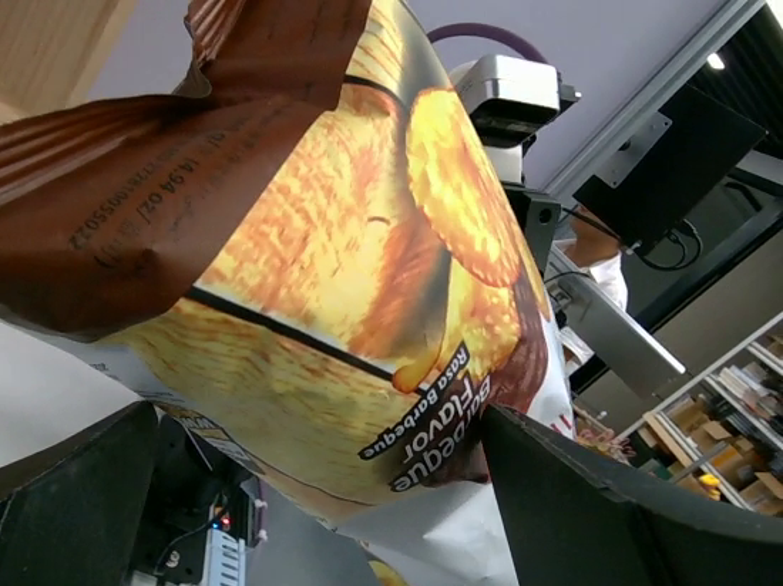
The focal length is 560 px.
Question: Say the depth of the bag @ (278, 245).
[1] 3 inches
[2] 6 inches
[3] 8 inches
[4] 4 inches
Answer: [4]

